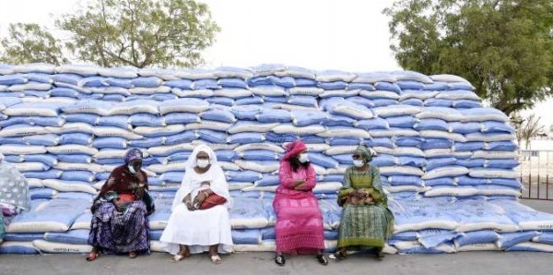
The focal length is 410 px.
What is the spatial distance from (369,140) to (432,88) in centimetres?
152

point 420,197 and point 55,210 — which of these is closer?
point 55,210

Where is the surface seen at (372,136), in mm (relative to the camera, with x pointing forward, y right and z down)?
(5223, 1223, -18)

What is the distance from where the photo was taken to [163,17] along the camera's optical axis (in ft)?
59.7

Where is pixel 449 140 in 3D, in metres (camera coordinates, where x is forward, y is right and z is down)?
(5.27, 2.21, 0.04)

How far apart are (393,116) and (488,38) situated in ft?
25.3

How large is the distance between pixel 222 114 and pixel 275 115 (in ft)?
2.15

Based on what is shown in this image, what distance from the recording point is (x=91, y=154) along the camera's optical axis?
505cm

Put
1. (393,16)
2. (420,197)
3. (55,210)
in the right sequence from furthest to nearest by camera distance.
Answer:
(393,16), (420,197), (55,210)

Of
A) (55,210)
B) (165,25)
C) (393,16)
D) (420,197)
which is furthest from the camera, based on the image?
(165,25)

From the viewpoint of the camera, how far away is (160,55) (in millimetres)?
18469

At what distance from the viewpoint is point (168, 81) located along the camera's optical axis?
5.88 meters

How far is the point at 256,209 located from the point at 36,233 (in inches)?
88.1

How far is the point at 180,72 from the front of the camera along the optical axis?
5.95 metres

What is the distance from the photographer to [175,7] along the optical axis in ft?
60.7

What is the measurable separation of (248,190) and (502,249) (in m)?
2.91

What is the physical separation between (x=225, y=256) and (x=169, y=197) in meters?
1.33

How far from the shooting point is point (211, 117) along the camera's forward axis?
514cm

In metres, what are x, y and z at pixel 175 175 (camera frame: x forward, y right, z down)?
(5.08, -1.25, 0.47)

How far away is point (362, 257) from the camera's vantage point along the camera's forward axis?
4168mm

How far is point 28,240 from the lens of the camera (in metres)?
4.14

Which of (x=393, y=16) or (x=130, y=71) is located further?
(x=393, y=16)
